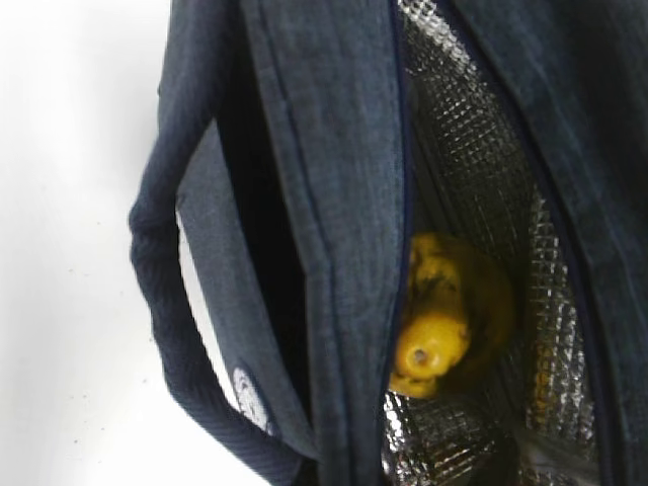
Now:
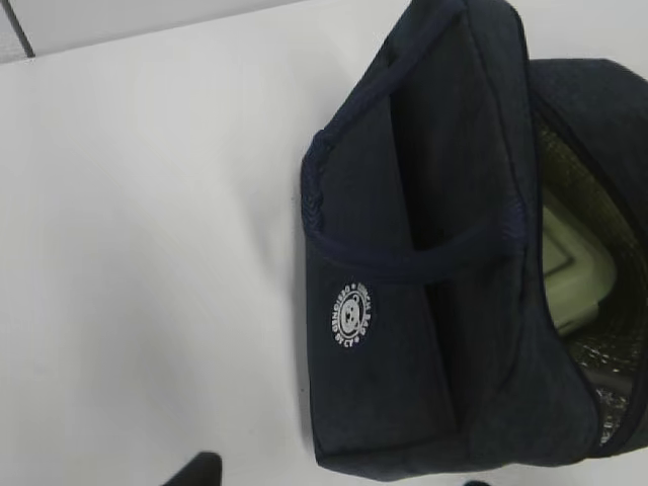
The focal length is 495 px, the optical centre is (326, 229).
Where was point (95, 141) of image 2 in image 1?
out of view
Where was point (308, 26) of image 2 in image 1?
out of view
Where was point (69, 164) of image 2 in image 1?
out of view
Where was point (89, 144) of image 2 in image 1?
out of view
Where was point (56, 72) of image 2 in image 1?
out of view
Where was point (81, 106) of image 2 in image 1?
out of view
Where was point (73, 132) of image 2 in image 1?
out of view
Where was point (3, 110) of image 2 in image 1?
out of view
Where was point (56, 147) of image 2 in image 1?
out of view
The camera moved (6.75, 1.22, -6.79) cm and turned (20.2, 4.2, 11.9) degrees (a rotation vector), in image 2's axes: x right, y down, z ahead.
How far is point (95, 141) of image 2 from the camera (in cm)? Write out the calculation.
Same point in image 1: out of view, so can't triangulate
Depth ≈ 23.9 cm
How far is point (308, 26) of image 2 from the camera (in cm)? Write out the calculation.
Same point in image 1: out of view, so can't triangulate
Depth ≈ 26.8 cm
